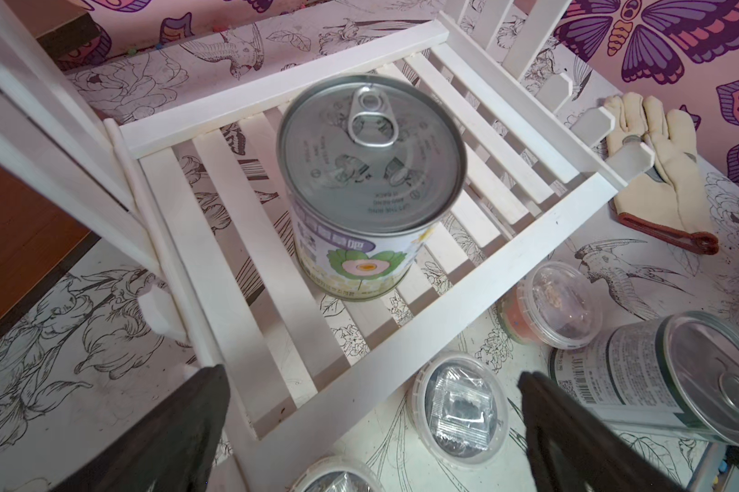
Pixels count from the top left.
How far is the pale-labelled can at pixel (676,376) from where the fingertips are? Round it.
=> about 0.22 metres
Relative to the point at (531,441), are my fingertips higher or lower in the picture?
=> higher
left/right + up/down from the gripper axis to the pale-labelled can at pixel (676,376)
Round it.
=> right: 0.19 metres, down: 0.09 metres
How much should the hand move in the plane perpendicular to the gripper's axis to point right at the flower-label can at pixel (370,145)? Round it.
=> left: 0.00 metres, up: 0.05 metres
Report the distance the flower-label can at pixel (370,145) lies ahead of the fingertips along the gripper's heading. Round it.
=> about 0.06 metres
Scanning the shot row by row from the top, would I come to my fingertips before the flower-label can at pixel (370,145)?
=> no
